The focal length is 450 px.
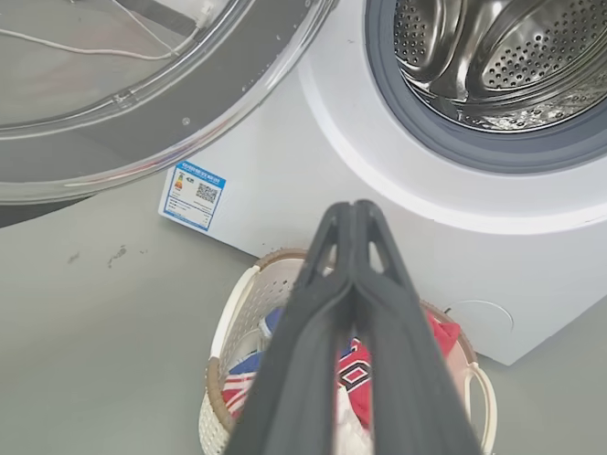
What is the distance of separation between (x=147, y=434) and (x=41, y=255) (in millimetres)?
274

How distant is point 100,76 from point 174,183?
343 millimetres

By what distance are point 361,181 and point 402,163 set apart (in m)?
0.057

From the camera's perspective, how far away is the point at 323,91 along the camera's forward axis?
1.692ft

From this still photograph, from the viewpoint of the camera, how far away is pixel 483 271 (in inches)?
23.89

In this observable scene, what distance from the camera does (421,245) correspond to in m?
0.603

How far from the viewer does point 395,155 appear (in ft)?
1.784

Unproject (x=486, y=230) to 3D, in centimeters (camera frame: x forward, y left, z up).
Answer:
(56.0, -23.7, -0.6)

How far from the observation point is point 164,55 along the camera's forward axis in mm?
322

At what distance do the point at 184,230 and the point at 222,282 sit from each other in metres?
0.109

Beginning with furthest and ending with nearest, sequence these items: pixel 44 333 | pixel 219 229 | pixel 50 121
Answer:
pixel 219 229
pixel 44 333
pixel 50 121

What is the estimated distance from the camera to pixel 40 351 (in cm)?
55.9

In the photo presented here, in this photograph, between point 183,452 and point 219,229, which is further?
point 219,229

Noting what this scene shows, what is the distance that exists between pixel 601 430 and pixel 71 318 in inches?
33.14

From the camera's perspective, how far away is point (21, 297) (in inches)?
23.36

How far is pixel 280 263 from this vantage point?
56.4 cm

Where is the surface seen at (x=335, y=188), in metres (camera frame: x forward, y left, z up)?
(0.577, -0.041, 0.050)

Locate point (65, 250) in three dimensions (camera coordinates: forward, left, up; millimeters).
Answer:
(651, 314, -29)

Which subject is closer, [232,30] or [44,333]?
[232,30]

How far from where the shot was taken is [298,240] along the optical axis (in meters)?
0.656

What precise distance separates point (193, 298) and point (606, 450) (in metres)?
0.717

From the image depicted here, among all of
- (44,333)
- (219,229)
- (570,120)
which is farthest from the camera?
(219,229)
